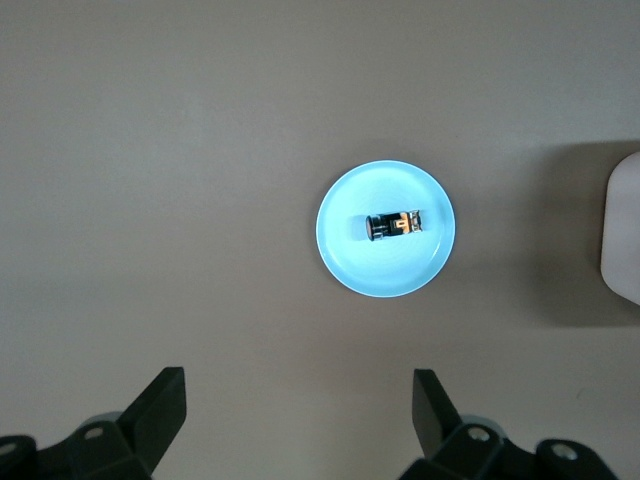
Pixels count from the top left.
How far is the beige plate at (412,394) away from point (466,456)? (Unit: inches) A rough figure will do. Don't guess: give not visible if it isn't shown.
not visible
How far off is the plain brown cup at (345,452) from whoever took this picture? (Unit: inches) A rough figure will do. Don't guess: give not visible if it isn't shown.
not visible
